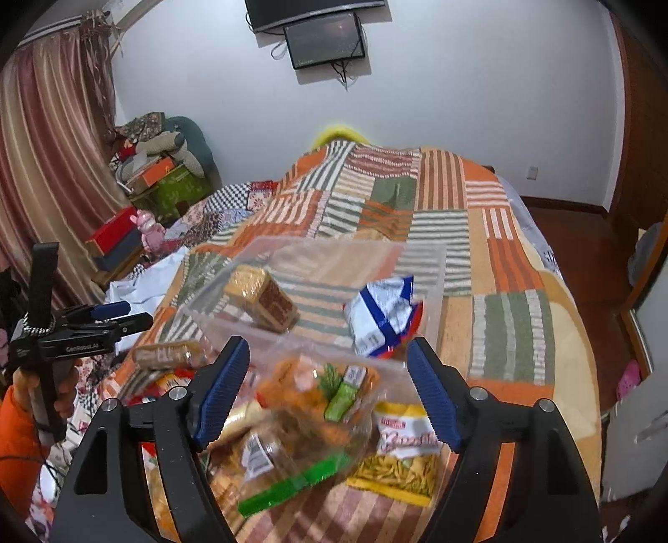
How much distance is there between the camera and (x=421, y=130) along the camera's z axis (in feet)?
4.075

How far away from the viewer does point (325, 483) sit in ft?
0.504

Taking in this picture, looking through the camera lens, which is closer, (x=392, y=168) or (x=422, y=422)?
(x=422, y=422)

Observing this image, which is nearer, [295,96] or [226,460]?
[226,460]

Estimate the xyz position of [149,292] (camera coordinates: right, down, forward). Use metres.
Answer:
(-0.553, 0.047, 0.671)

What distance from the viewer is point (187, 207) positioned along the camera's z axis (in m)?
1.203

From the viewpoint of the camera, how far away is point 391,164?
2.117ft

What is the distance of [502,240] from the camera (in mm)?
384

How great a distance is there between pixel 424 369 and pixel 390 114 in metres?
1.515

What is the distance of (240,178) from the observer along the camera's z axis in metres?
1.678

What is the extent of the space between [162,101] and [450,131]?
197.8cm

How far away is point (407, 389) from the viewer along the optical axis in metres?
0.169

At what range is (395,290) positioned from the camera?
0.793ft

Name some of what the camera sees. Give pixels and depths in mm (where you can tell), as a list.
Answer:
- screen (326,40)
- tan cracker pack (262,299): 260 mm
- clear bin (434,267)
- pink toy (150,232): 926 mm
- red box (112,235): 841 mm

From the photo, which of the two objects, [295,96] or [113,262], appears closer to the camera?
[113,262]

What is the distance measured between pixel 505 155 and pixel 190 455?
1.807 meters

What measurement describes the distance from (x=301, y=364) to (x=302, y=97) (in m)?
1.542

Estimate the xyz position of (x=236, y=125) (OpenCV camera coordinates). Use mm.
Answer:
(-583, -984, 1402)
